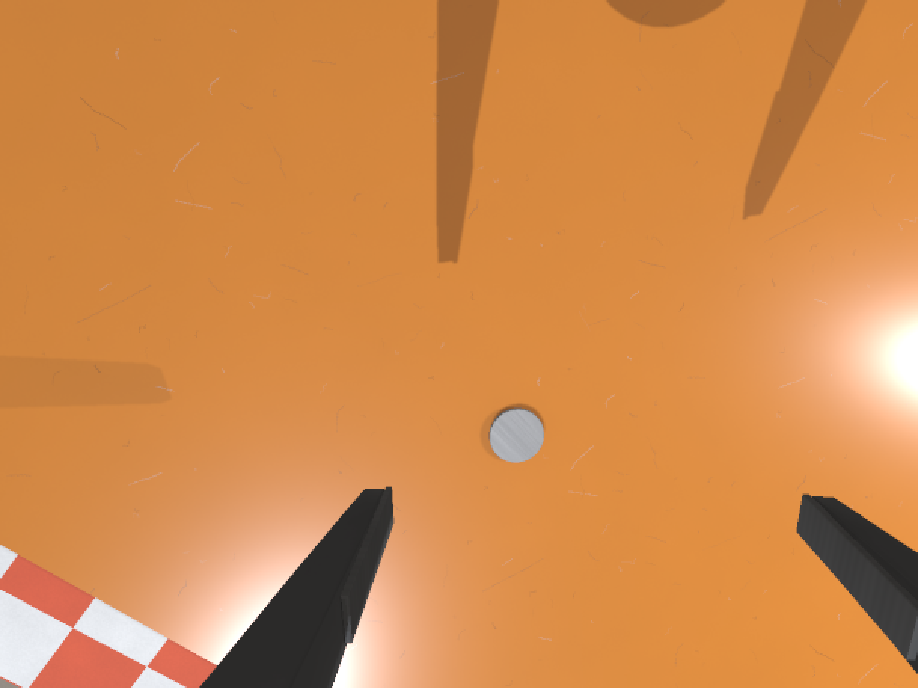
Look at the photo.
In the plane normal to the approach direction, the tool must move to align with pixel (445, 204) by 0.043m to the left and 0.069m up.
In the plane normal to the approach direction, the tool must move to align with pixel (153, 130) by 0.134m to the left and 0.092m up.
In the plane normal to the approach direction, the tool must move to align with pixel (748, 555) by 0.080m to the right and 0.071m down.
